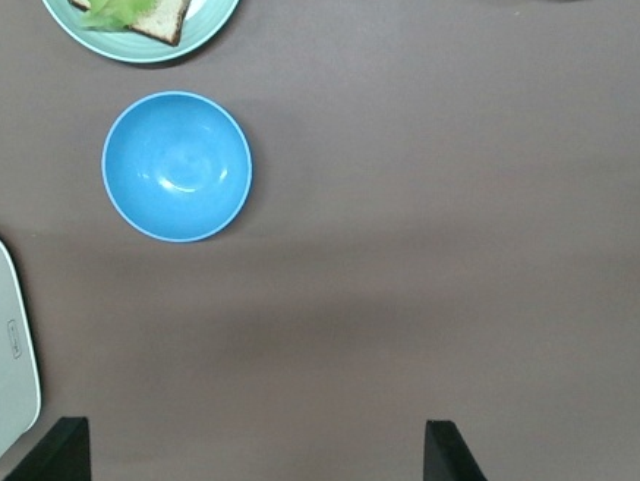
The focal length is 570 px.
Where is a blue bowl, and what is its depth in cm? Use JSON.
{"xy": [176, 153], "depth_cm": 54.9}
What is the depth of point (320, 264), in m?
0.577
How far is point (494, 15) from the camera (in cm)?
53.3
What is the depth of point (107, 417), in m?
0.610
